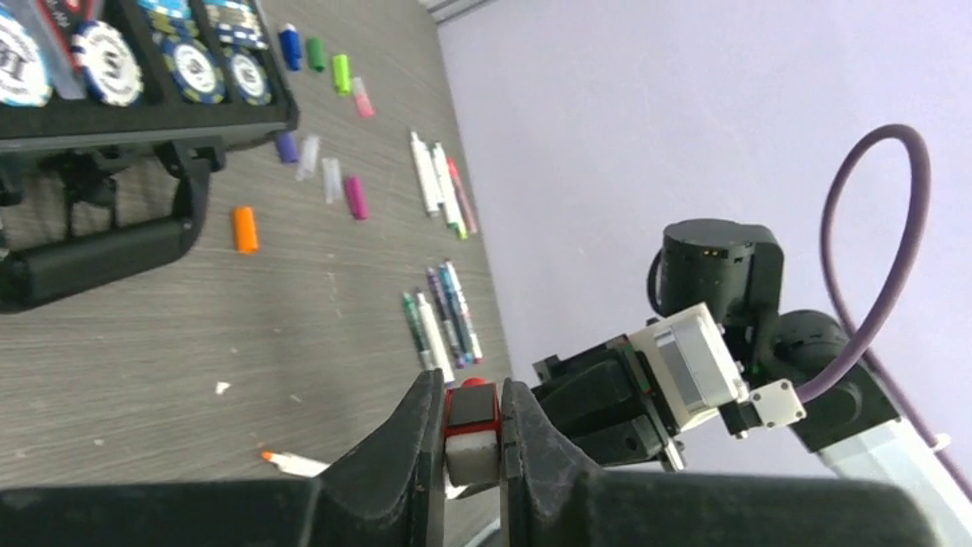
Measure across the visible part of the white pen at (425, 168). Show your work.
True size ≈ 10.2 cm
Edges: (415, 131), (437, 213)
Apparent size = √((437 − 415)² + (213 − 131)²) = 85 px
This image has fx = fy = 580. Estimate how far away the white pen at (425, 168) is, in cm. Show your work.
Distance = focal length × true size / apparent size = 580 × 10.2 / 85 = 69.6 cm
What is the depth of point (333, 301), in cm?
48.3
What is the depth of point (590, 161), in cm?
80.9
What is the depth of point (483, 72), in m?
0.867
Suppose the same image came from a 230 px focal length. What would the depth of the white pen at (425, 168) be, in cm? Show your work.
Distance = focal length × true size / apparent size = 230 × 10.2 / 85 = 27.6 cm
